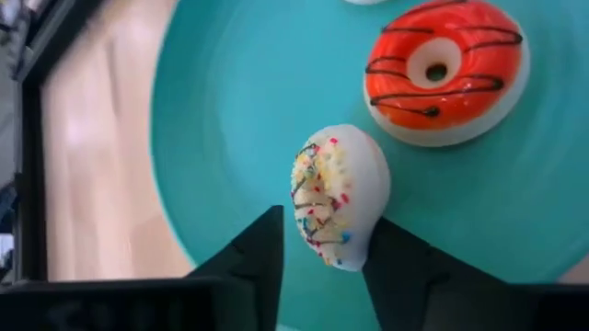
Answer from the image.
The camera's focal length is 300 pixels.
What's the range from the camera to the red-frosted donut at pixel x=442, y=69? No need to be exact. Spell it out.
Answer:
Four inches
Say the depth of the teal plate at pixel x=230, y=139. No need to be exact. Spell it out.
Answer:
Six inches
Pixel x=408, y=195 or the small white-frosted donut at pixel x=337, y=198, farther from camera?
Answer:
Pixel x=408, y=195
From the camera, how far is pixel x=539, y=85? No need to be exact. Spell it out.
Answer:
Four inches
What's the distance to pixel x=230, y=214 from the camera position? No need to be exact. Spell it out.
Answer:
Six inches
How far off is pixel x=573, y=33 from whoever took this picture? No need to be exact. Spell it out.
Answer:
Four inches
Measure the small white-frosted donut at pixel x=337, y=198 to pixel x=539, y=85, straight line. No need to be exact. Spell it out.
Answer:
Three inches
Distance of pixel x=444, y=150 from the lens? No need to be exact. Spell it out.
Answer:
Four inches
